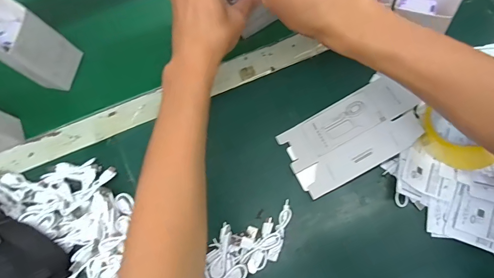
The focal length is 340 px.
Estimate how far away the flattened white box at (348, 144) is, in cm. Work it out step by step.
Edge pixels: (293, 174), (416, 97)
Physical span ≈ 18.4 cm
Span in pixels = sqrt((416 - 293)^2 + (174 - 97)^2) = 145 px
Distance = focal length * physical span / span in pixels = 340 * 18.4 / 145 = 43.1 cm
